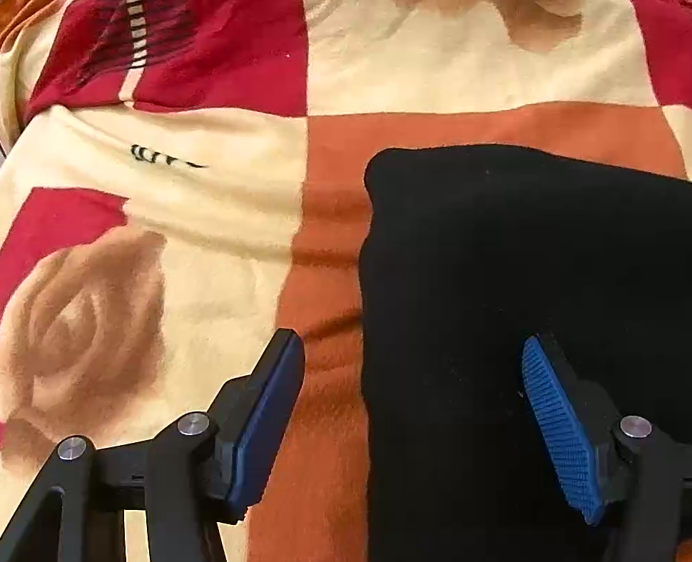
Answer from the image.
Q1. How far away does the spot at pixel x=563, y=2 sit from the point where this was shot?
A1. approx. 220 mm

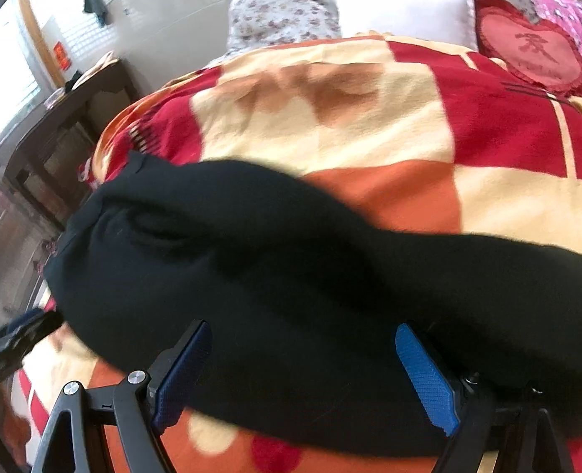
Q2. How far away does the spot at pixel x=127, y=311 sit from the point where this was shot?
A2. approx. 149 mm

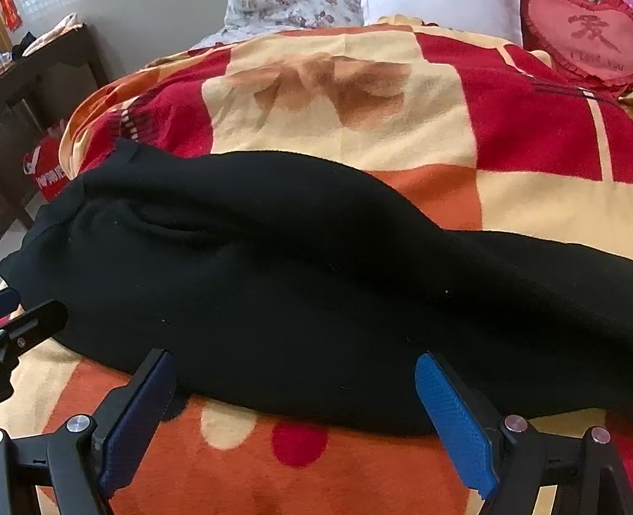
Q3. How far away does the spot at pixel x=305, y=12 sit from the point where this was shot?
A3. approx. 640 mm

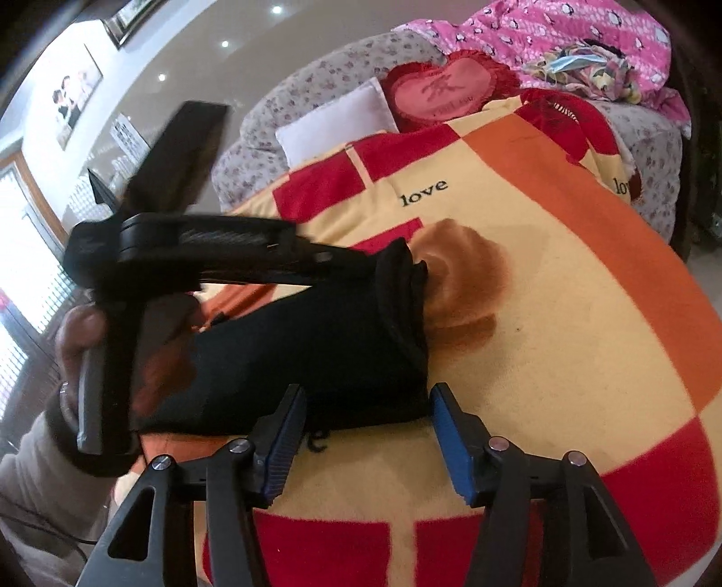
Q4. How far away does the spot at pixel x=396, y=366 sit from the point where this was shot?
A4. approx. 114 mm

